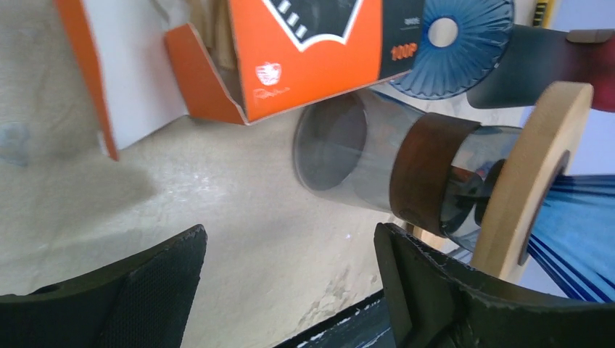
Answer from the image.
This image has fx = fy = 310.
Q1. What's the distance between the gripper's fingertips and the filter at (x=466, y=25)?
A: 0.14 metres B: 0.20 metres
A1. B: 0.20 metres

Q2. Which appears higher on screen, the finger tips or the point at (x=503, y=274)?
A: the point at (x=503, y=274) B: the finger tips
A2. B: the finger tips

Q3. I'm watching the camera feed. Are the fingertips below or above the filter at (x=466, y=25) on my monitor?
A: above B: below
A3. B: below

